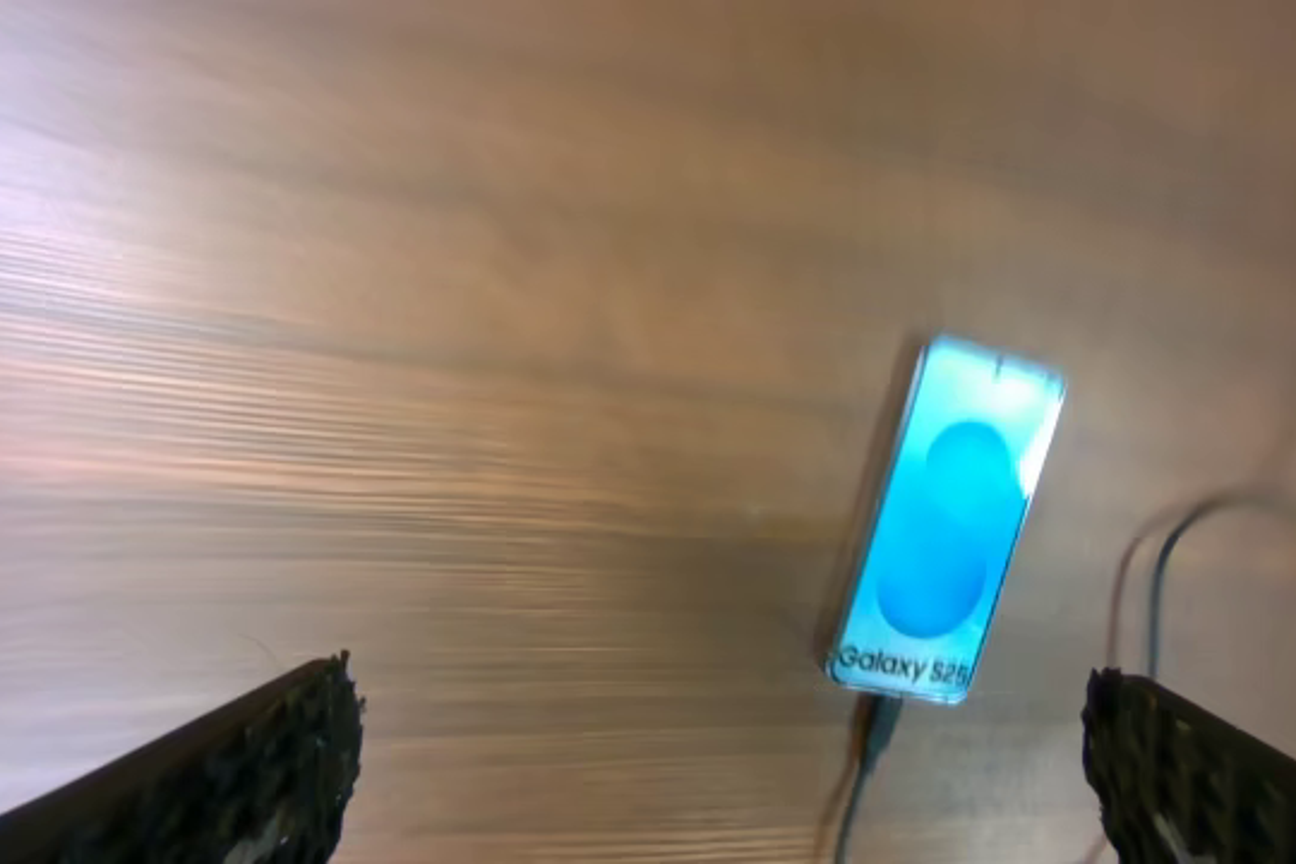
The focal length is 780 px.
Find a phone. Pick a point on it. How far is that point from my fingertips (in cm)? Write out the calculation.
Where the fingertips would meet: pixel (730, 709), depth ≈ 9.5 cm
Phone: pixel (985, 397), depth ≈ 32.1 cm
Ahead = object depth − fingertip depth = 32.1 − 9.5 = 22.6 cm
Right of the fingertips ≈ 10.3 cm
Down from the fingertips ≈ -4.9 cm
Distance = √(ahead² + right² + down²) = √(22.6² + 10.3² + (-4.9)²) = 25.3 cm
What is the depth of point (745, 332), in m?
0.294
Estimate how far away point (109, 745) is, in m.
0.249
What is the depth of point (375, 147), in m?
0.248
